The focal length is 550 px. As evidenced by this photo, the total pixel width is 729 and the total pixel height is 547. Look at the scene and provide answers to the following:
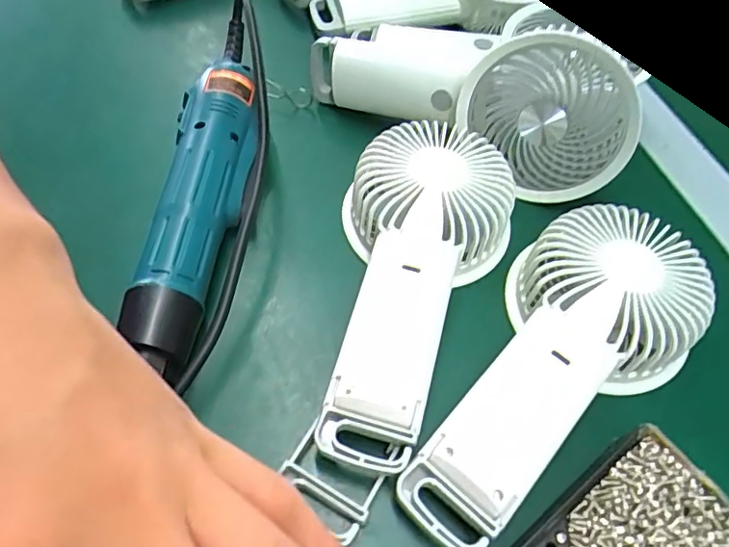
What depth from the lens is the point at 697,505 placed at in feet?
0.69

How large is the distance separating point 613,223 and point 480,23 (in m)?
0.22

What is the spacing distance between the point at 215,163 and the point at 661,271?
0.21m

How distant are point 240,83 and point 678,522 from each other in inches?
11.31

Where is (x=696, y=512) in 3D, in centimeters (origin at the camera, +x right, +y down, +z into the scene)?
(12.4, 9.0, 20.7)

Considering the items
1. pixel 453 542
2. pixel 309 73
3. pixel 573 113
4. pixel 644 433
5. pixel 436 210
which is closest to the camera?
pixel 453 542

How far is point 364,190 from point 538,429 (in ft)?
0.45

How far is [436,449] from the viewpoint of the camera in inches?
8.31

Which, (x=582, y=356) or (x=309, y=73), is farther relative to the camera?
(x=309, y=73)

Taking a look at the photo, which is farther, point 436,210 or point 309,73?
point 309,73

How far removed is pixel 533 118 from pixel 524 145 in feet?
0.05

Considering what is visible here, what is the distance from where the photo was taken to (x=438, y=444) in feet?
0.70

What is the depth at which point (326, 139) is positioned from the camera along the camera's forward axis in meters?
0.34

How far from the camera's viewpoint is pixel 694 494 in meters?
0.21

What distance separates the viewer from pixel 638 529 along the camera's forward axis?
20.5cm

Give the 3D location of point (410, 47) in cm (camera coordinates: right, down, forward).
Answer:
(3.3, -16.1, 39.4)

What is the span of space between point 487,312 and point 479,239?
0.04 m

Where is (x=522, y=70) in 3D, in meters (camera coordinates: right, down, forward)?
(0.082, -0.105, 0.286)

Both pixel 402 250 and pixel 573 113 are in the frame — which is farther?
pixel 573 113

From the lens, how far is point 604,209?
0.28 meters

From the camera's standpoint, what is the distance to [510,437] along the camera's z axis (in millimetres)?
215

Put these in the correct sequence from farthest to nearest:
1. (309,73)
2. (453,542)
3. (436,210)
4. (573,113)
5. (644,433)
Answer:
(309,73), (573,113), (436,210), (644,433), (453,542)

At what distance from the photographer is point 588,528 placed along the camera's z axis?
208 millimetres
